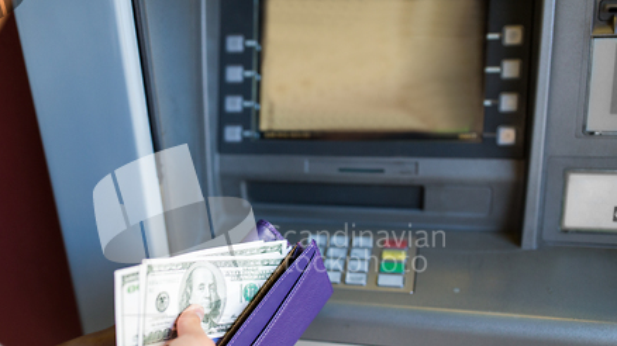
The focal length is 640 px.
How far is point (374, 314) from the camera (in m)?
0.622
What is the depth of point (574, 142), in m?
0.675
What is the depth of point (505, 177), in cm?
71.3
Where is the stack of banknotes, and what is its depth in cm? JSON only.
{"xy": [186, 289], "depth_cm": 55.6}
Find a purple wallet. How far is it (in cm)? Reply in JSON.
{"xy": [268, 331], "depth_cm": 55.9}
